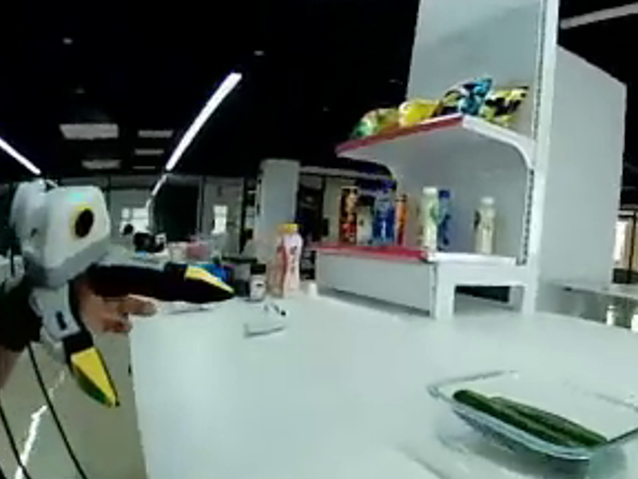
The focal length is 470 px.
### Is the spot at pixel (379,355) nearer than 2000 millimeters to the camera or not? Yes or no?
yes

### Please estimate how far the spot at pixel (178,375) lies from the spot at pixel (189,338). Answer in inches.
10.1

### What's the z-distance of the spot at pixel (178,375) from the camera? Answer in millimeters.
649

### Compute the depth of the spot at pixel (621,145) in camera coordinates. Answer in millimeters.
3177

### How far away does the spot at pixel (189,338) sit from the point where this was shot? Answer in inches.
35.5

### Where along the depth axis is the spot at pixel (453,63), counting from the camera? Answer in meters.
1.647

